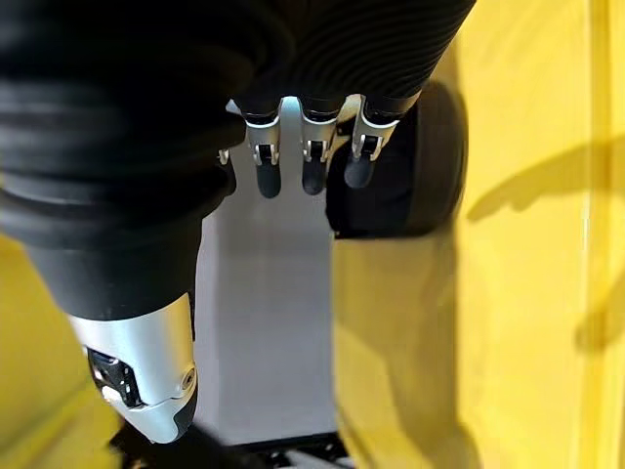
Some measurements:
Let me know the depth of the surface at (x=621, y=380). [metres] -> 0.144 metres
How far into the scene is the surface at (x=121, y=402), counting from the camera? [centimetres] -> 8.1 centimetres
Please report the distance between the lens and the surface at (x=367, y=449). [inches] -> 18.6 inches
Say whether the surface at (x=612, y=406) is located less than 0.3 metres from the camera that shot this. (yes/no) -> yes
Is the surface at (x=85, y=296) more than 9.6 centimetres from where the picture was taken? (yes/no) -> no
